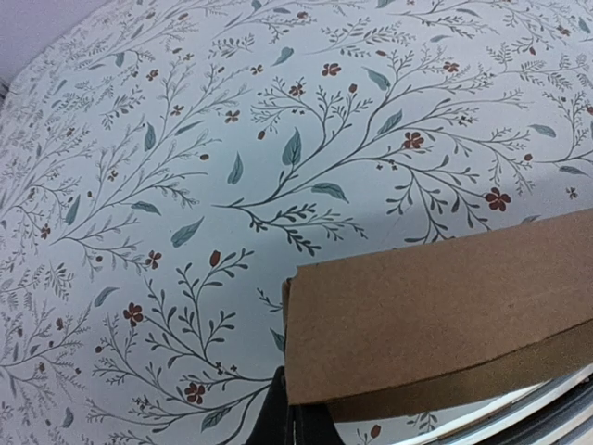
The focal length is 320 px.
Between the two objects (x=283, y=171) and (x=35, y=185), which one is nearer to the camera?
(x=283, y=171)

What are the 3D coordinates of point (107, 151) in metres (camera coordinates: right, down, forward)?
(-0.189, -0.067, 0.278)

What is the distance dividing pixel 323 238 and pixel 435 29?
228 millimetres

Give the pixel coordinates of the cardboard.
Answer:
(435, 315)

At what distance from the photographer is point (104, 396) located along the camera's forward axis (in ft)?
0.648

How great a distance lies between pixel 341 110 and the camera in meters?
0.232

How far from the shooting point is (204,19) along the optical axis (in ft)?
1.045

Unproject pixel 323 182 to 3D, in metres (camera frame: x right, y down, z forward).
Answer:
(0.021, -0.025, 0.216)

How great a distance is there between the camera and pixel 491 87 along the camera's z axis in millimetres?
212

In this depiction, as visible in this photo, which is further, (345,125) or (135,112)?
(135,112)

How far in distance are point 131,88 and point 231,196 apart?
0.203m

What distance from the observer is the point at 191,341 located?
199 millimetres

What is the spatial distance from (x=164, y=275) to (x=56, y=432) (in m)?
0.209

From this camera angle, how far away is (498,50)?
223mm

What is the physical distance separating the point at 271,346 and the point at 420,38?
283mm

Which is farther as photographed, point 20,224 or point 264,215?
point 20,224

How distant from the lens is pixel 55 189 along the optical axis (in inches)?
11.18

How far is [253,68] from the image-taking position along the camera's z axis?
268 millimetres
